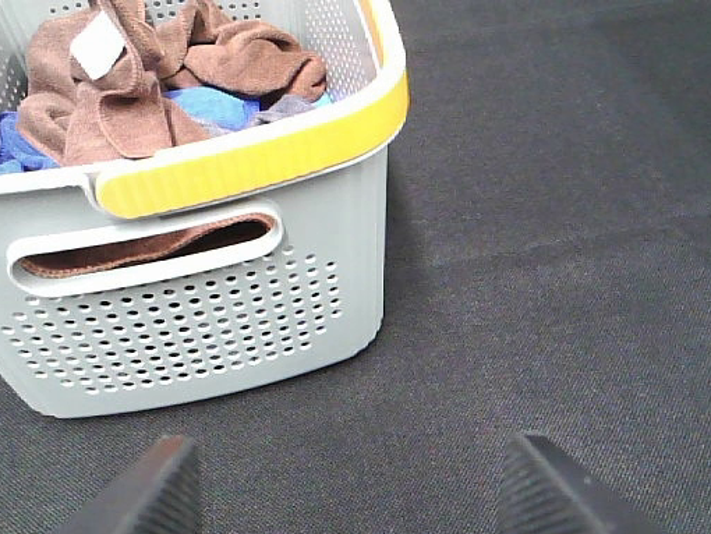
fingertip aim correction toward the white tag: 6 inches to the left, then 3 inches up
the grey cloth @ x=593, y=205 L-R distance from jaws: 7 inches to the right
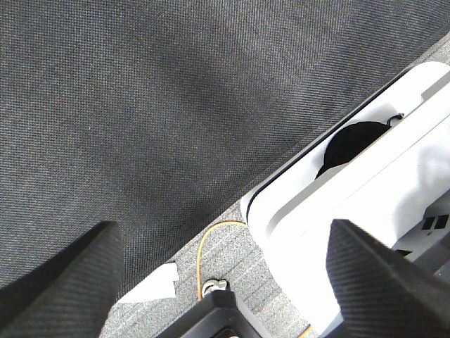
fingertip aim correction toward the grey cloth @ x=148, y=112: 2 inches to the left, then 0 inches up
